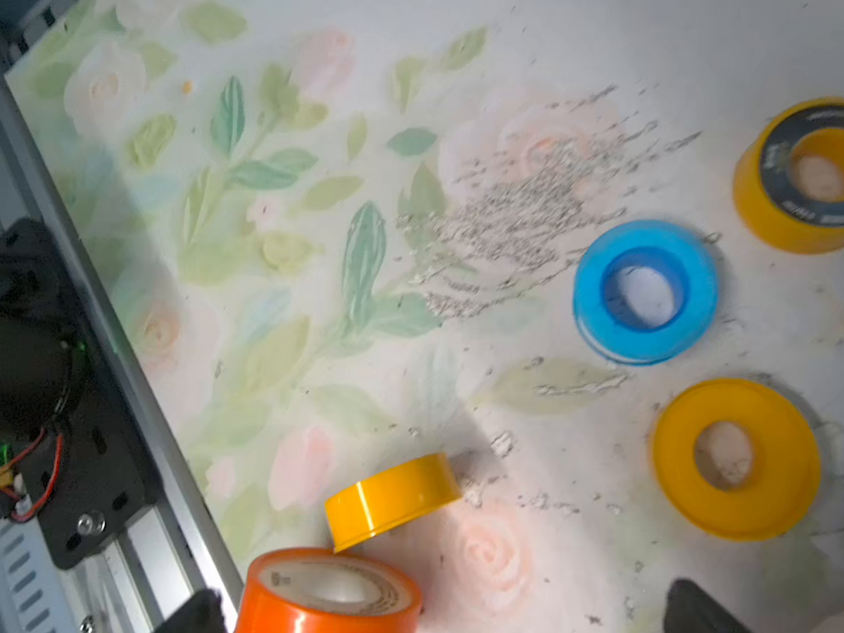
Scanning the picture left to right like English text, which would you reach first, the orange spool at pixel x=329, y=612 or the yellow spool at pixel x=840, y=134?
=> The orange spool.
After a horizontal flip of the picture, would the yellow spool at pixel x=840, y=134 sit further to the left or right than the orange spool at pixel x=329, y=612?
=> Left.
